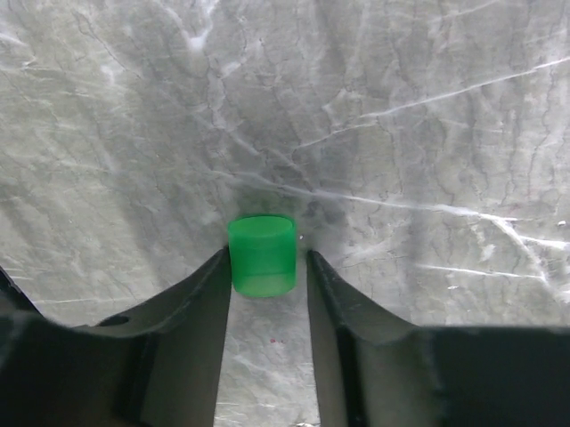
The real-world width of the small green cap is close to 1.0 in.
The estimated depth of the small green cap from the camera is 5.3 in.
